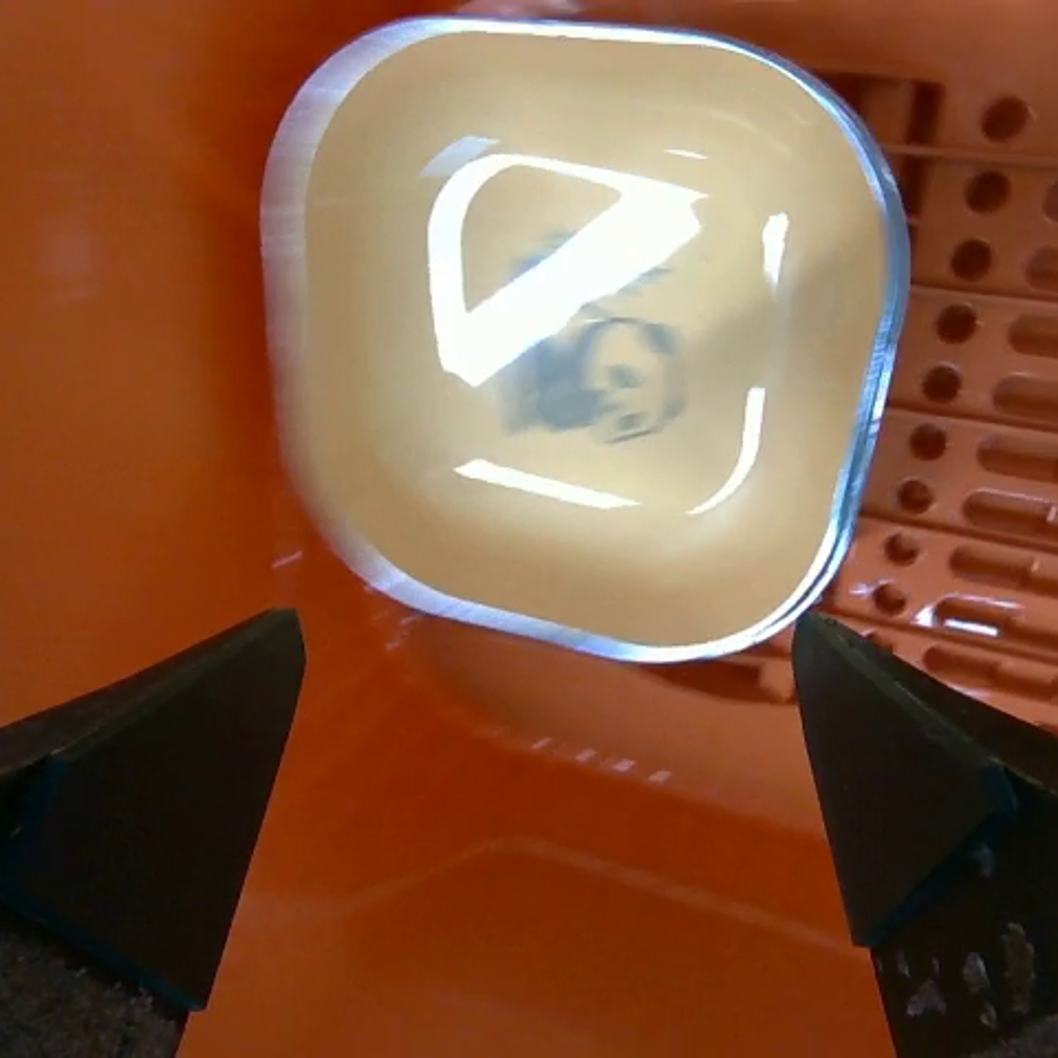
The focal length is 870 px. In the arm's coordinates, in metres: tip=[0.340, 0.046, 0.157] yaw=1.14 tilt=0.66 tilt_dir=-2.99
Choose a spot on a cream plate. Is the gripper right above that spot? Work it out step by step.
Cream plate: at (580, 331)
Spot straight below the gripper: (690, 493)
Offset right in the image ≈ -0.031 m
Offset up in the image ≈ 0.040 m
Image right, in the arm's axes = (cos(yaw), sin(yaw)) = (cos(1.14), sin(1.14)) = (0.418, 0.909)
Image up, in the arm's axes = (-sin(yaw), cos(yaw)) = (-0.909, 0.418)
Move = offset right × image right + offset up × image up = -0.031 × (0.418, 0.909) + 0.040 × (-0.909, 0.418) = (-0.049, -0.011) m
Target = tip + move = (0.340, 0.046) + (-0.049, -0.011) = (0.291, 0.035) m
Length of the move = √((-0.049)² + (-0.011)²) = 0.050 m
Lined up (within 0.02 m)? 0.050 ≥ 0.02, so no
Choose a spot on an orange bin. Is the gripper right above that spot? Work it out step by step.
Orange bin: at (76, 331)
Spot straight below the gripper: (690, 493)
Offset right in the image ≈ -0.112 m
Offset up in the image ≈ 0.045 m
Image right, in the arm's axes = (cos(yaw), sin(yaw)) = (cos(1.14), sin(1.14)) = (0.418, 0.909)
Image up, in the arm's axes = (-sin(yaw), cos(yaw)) = (-0.909, 0.418)
Move = offset right × image right + offset up × image up = -0.112 × (0.418, 0.909) + 0.045 × (-0.909, 0.418) = (-0.088, -0.083) m
Target = tip + move = (0.340, 0.046) + (-0.088, -0.083) = (0.252, -0.037) m
Length of the move = √((-0.088)² + (-0.083)²) = 0.121 m
Lined up (within 0.02 m)? 0.121 ≥ 0.02, so no
